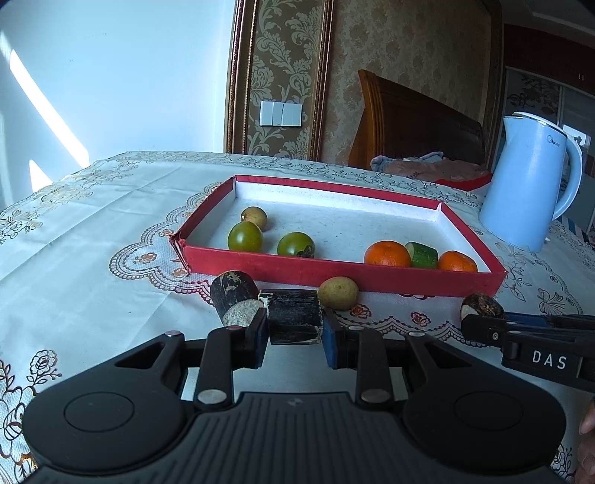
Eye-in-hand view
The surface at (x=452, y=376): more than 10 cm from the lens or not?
Nope
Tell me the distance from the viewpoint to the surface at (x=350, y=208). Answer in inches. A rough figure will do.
About 15 in
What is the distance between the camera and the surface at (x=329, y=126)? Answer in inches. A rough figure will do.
About 46 in
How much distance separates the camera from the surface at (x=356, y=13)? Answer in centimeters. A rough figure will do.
About 93 cm
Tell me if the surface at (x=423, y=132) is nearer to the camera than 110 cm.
Nope
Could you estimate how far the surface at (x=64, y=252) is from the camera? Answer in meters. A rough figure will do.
About 0.24 m
